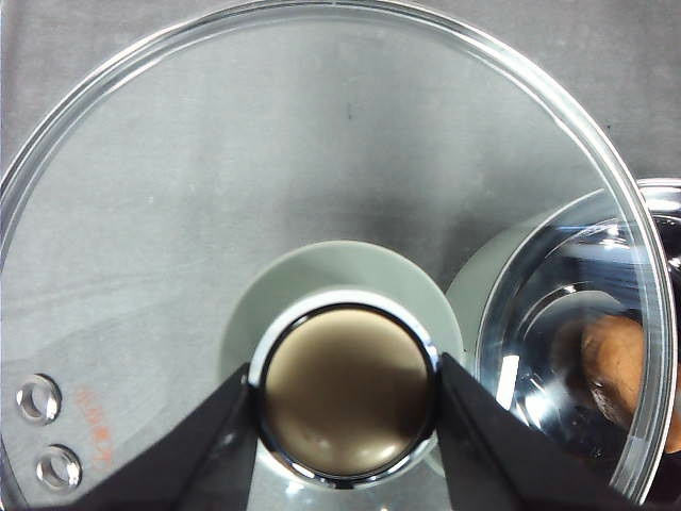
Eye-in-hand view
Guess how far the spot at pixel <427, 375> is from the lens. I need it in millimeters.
Its depth is about 112 mm.
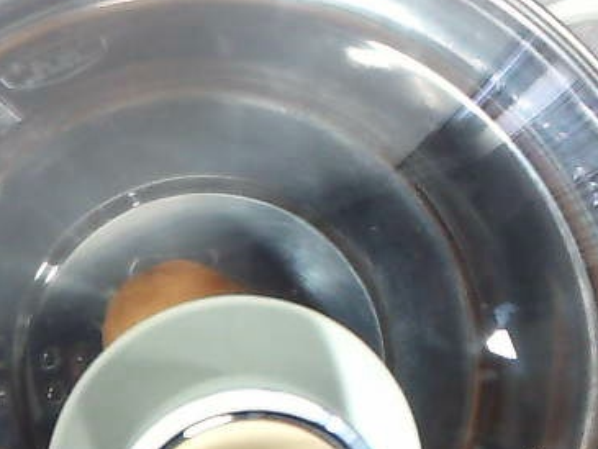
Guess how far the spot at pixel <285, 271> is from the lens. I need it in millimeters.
Its depth is about 270 mm.
